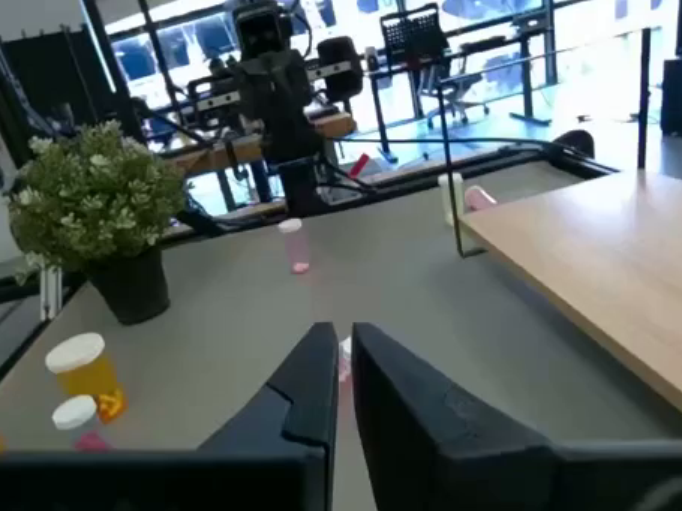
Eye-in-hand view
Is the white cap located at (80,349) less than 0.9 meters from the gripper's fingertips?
yes
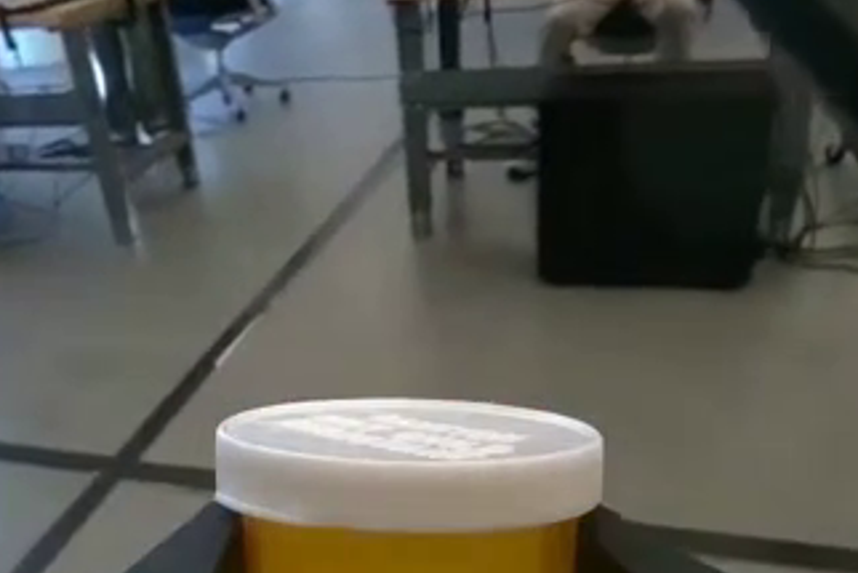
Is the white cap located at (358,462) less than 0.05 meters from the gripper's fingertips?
yes
